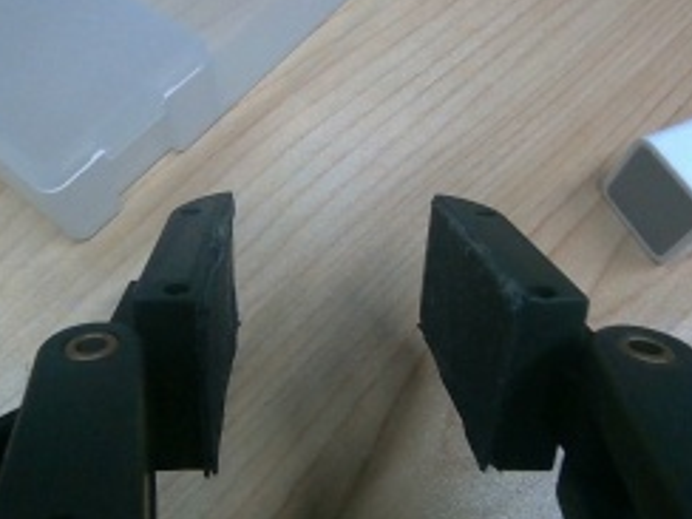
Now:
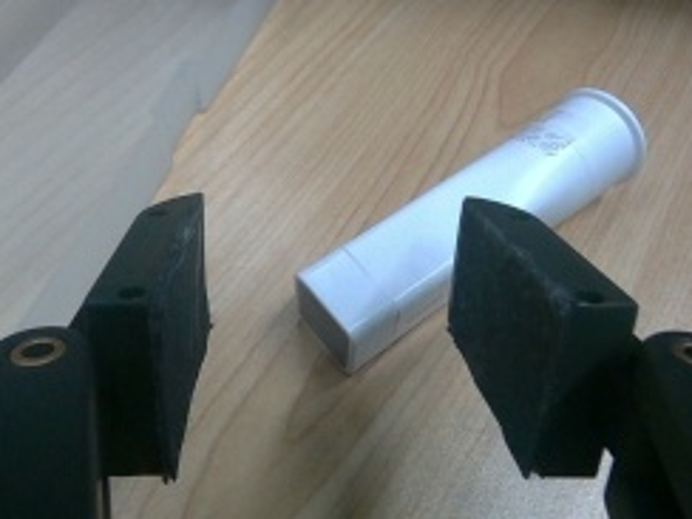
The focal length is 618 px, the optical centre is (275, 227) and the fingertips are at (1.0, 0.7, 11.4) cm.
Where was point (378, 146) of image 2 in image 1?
out of view
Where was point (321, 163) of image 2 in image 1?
[629, 36]
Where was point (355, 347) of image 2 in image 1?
out of view
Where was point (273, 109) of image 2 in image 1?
out of view
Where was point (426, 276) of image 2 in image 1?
out of view
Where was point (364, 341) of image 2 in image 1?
out of view
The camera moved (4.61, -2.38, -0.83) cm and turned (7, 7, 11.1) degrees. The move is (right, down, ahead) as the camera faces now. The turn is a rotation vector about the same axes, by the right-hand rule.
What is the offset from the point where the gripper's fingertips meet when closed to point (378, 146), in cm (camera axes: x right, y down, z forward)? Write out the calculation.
Same point in image 1: out of view, so can't triangulate
Depth ~ 17.7 cm
Right of the camera = (x - centre x) * depth / focal length = (378 - 275) * 17.7 / 618 = 2.9 cm
Down from the camera = (y - centre y) * depth / focal length = (146 - 227) * 17.7 / 618 = -2.3 cm
From the fingertips = (right, down, depth) - fingertips = (2.9, -2.3, 17.7) - (1.0, 0.7, 11.4) = (1.9, -3.0, 6.3) cm
If I closed now, would that point be between the fingertips? no
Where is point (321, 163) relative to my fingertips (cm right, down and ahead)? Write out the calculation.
Same point in image 1: (629, 36)
Lens distortion: small
Without the rotation = (629, 36) rotated by (-7, -7, -11.1) degrees = (494, 72)
Parallax in x = 494 - 321 = 173 px
Pixels from centre = 494 - 275 = 219 px
Depth = (focal length * move right - pixels from centre * move ahead) / parallax = (618 * 4.61 - 219 * (-0.83)) / 173 = (2848.98 - (-181.77)) / 173 = 3030.75 / 173 = 17.5 cm
Right of the camera = (x - centre x) * depth / focal length = (321 - 275) * 17.5 / 618 = 1.3 cm
Down from the camera = (y - centre y) * depth / focal length = (163 - 227) * 17.5 / 618 = -1.8 cm
From the fingertips = (right, down, depth) - fingertips = (1.3, -1.8, 17.5) - (1.0, 0.7, 11.4) = (0.3, -2.5, 6.1) cm
If I closed now, would that point be between the fingertips? no
